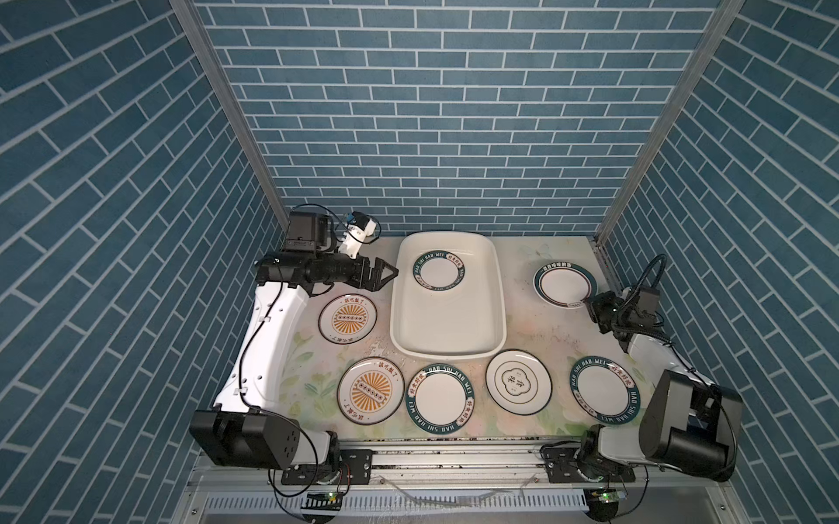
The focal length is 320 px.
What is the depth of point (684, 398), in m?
0.443
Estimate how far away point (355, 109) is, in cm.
89.6
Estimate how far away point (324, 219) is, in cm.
58.8
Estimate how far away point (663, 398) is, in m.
0.453
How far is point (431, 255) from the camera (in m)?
1.161
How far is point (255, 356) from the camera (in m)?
0.425
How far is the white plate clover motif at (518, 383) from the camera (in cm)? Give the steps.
Physical size ~ 18.4 cm
Edges: (485, 383), (552, 383)
Apparent size = 552 - 485 = 67 px
Depth = focal length * physical size / apparent size = 320 * 18.4 / 67 = 87.9 cm
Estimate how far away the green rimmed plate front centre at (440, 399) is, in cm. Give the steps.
Physical size ~ 17.9 cm
Edges: (415, 374), (465, 424)
Apparent size = sqrt((465 - 415)**2 + (424 - 374)**2) = 71 px
Depth = focal length * physical size / apparent size = 320 * 17.9 / 71 = 80.7 cm
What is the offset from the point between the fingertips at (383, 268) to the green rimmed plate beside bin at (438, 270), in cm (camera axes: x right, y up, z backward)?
12.7, -0.9, -39.0
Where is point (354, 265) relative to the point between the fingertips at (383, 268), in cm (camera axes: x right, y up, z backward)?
-4.2, 0.6, 9.3
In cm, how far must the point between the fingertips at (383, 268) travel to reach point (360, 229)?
12.3
